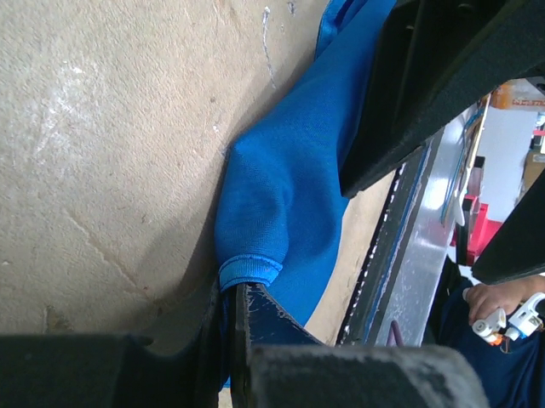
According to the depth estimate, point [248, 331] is 3.2 in from the camera.
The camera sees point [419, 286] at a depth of 23.6 in.
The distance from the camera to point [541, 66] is 5.5 in.
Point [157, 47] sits 4.1 in from the camera.
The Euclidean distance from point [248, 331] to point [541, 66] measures 5.7 in.
